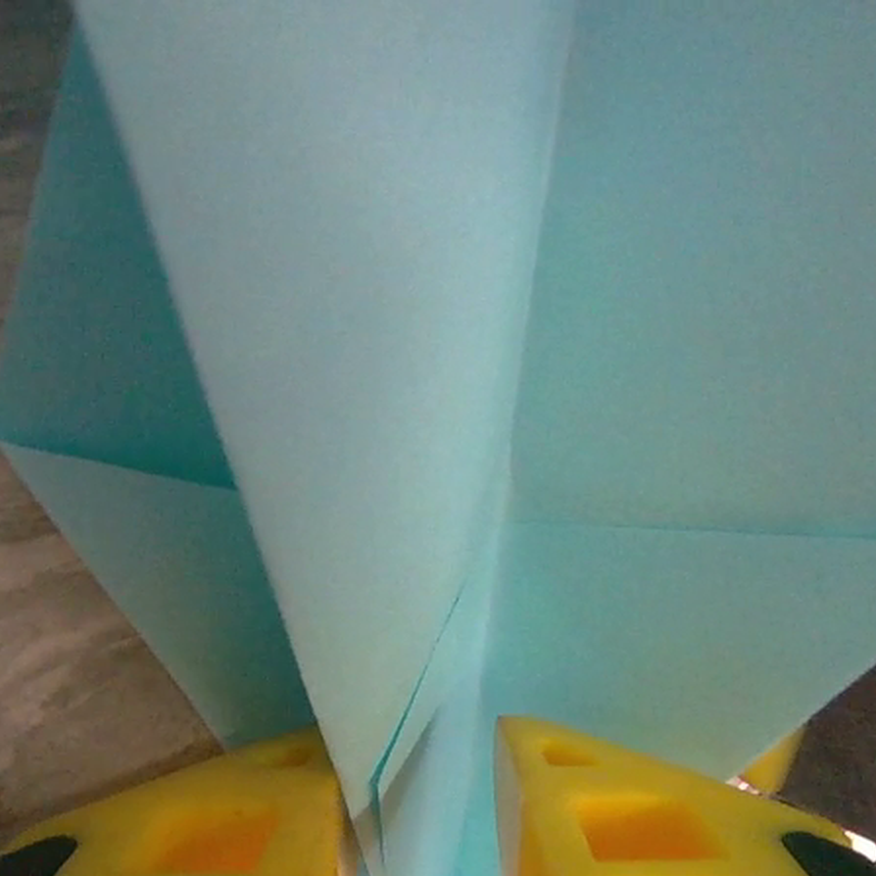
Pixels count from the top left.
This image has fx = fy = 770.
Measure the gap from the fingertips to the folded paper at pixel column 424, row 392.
Around 49 millimetres
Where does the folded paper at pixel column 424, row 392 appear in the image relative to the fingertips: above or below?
Above
